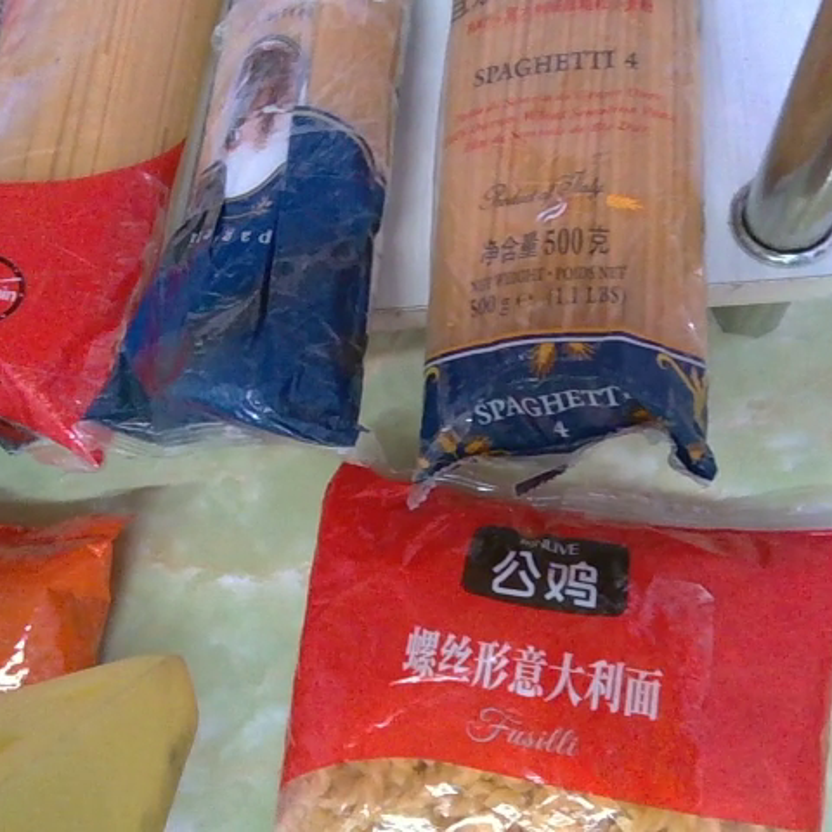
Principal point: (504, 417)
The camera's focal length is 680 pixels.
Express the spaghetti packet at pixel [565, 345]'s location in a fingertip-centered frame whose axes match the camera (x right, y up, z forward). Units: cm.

[1.3, 5.3, 6.6]

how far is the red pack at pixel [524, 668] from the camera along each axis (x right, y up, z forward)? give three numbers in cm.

[0.6, -7.2, 19.3]

